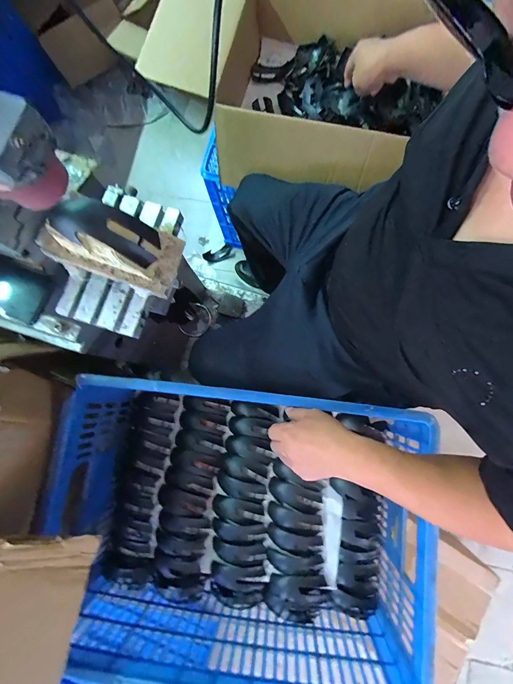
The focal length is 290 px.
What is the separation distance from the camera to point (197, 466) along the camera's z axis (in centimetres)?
67.1

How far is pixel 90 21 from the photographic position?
1.22 metres

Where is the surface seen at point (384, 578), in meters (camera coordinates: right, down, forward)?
(0.275, 0.504, 0.606)

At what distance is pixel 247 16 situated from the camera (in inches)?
26.89

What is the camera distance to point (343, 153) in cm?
63.9

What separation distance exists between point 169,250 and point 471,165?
34.7cm

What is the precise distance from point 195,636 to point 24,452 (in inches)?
17.96

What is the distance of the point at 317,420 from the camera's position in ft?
1.42

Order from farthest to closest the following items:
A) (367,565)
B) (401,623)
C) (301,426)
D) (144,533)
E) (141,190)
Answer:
(141,190)
(144,533)
(367,565)
(401,623)
(301,426)

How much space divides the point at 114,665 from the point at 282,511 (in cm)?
35.6

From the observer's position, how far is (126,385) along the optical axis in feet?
1.79

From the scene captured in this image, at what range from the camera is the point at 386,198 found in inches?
14.59

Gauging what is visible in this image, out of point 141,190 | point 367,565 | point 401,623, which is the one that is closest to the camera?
point 401,623

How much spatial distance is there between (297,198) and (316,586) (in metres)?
0.82

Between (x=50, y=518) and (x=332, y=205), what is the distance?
800 mm

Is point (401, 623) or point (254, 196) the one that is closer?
point (401, 623)

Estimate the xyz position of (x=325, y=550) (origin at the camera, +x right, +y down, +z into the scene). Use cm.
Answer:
(14.7, 43.7, 60.1)

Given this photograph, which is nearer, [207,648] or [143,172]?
[207,648]

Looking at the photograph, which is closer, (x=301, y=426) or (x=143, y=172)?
(x=301, y=426)

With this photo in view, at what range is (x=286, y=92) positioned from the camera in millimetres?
767

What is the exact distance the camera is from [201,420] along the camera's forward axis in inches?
27.67

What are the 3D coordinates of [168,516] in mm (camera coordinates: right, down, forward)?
(-183, 368, 626)

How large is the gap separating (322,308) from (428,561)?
17.51 inches
